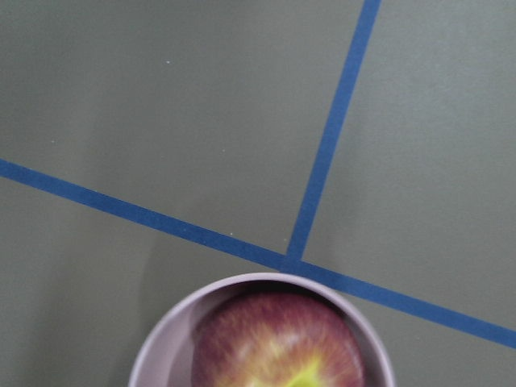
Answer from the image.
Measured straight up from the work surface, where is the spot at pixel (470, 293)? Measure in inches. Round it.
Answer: 0 inches.
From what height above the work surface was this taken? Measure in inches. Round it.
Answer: 9 inches.
